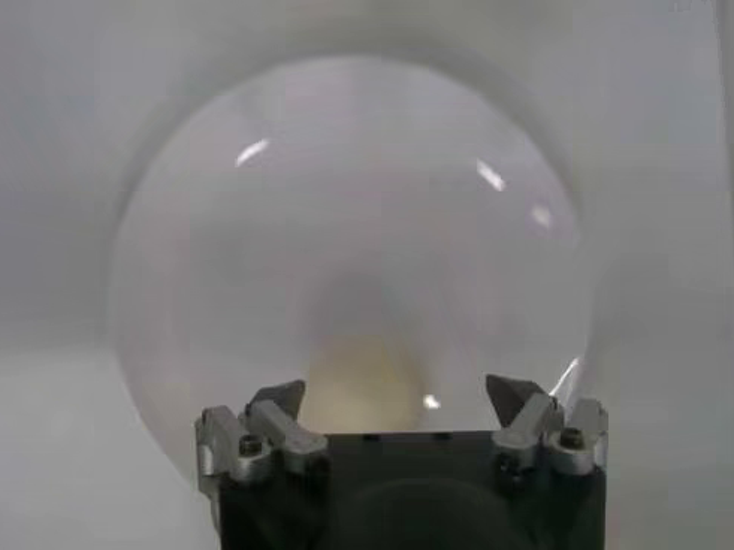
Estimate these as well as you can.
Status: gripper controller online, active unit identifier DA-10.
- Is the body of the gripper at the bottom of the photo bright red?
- No, it is black.
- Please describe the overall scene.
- A round, glossy, whitish bowl-like object rests on a pale surface, with several bright reflections on it. A blurry, pale yellowish rounded shape is visible within its outline, partly hidden by a dark gripper with grey metallic jaws.
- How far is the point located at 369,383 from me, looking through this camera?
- ~0.336 meters
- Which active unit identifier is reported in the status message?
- The reported active unit identifier is DA-10.
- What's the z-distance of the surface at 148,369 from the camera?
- ~0.319 meters
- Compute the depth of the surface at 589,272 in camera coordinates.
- ~0.363 meters
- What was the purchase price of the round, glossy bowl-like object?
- The price cannot be determined from the photo.
